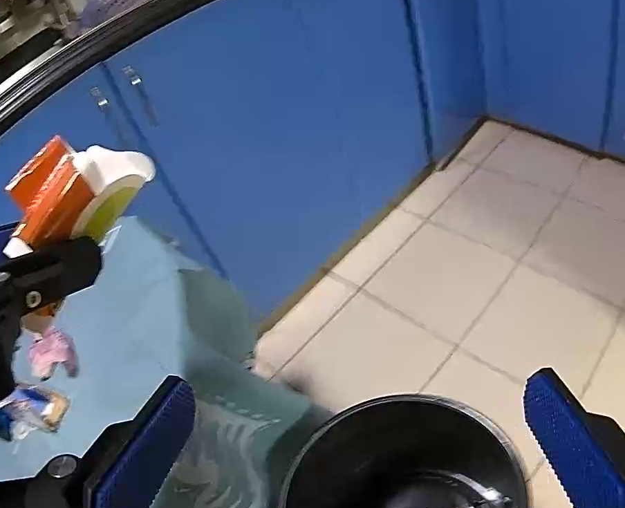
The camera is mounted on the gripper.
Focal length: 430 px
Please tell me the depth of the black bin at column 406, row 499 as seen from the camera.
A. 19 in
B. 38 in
A. 19 in
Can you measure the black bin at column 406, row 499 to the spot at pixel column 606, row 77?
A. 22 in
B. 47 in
B. 47 in
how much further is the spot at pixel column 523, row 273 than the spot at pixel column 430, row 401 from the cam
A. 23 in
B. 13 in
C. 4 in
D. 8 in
A. 23 in
